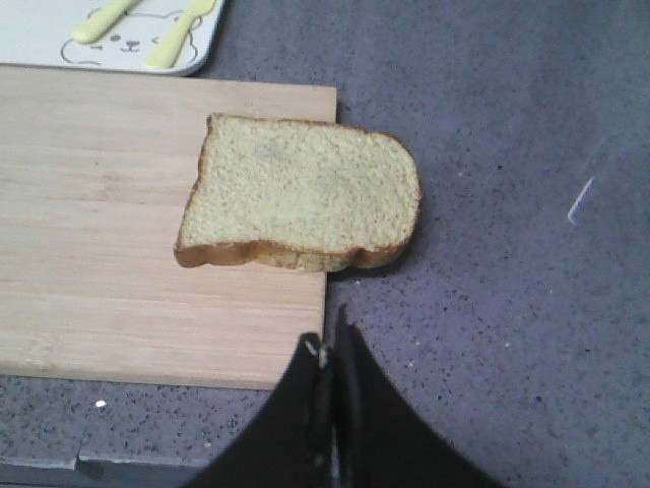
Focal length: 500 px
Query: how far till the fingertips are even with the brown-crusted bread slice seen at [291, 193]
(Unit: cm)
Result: Roughly 19.5 cm ahead of the tips.
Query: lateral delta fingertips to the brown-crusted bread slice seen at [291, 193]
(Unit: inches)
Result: My estimate is 0.9 in left.
